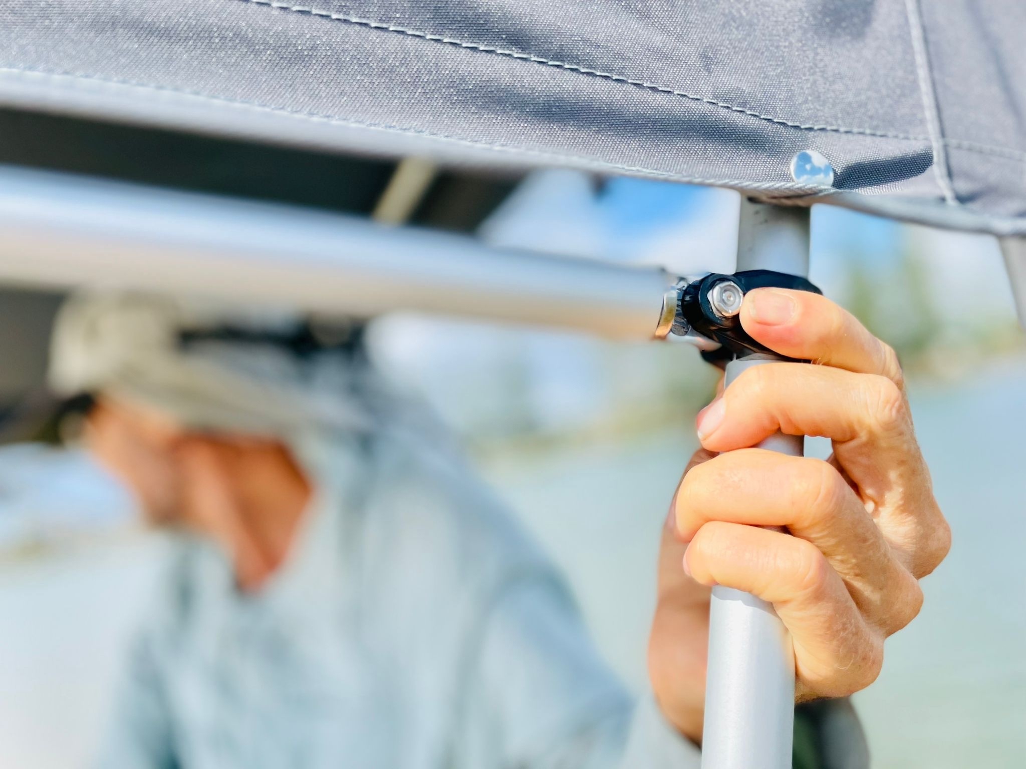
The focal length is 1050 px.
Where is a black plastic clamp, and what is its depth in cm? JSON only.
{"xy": [729, 324], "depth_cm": 32.5}
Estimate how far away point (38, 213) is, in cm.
28.4
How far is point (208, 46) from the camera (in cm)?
26.8
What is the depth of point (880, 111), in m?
0.337
